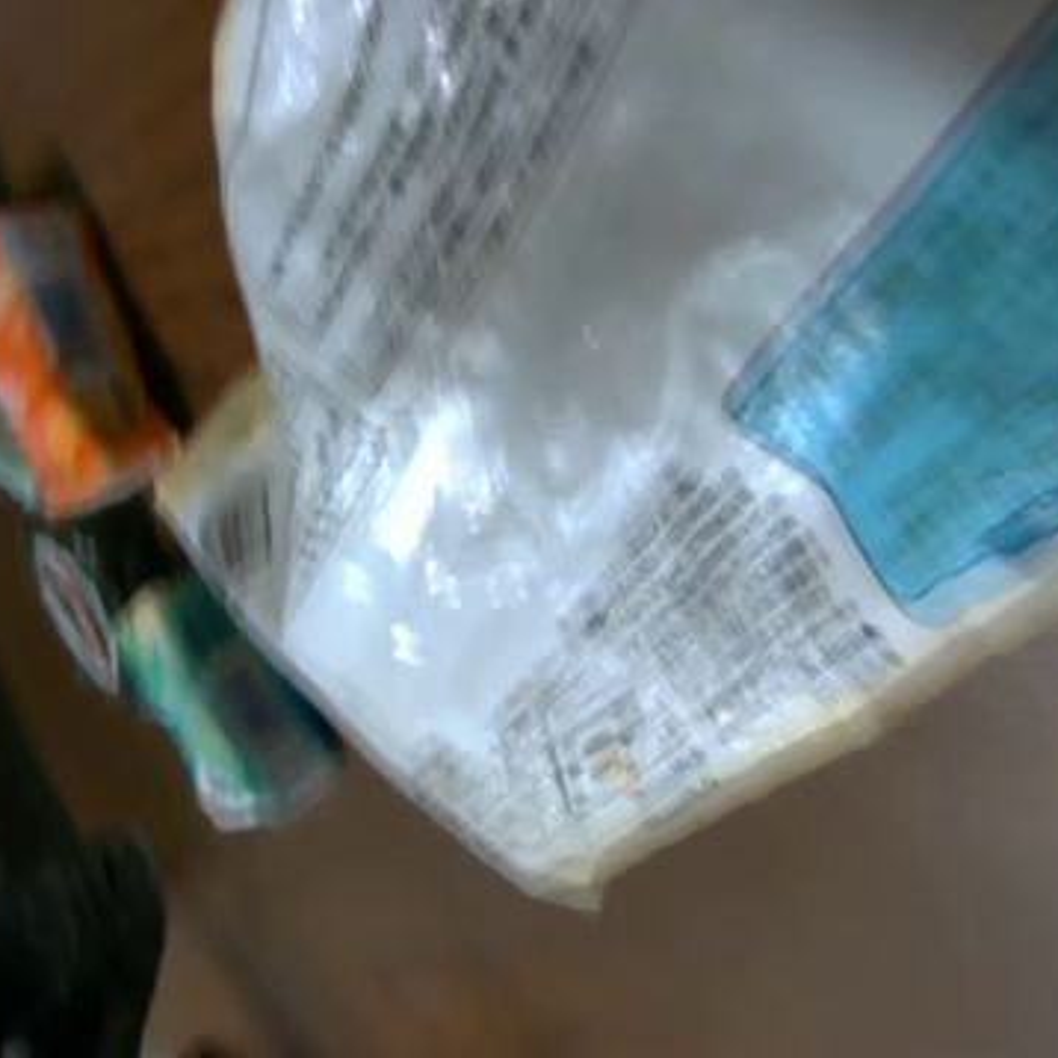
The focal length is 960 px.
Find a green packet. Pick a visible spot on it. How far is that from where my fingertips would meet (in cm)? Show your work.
Where the fingertips would meet: pixel (615, 873), depth: about 9.5 cm
Green packet: pixel (255, 743), depth: about 27.8 cm
Forward = object depth - fingertip depth = 27.8 - 9.5 = 18.3 cm
Right of the fingertips: about -10.5 cm
Down from the fingertips: about 3.0 cm
Straight-line distance = sqrt(forward^2 + right^2 + down^2) = sqrt(18.3^2 + (-10.5)^2 + 3.0^2) = 21.3 cm
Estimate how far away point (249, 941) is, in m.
0.45
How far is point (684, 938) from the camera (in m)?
0.22
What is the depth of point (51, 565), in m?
0.33
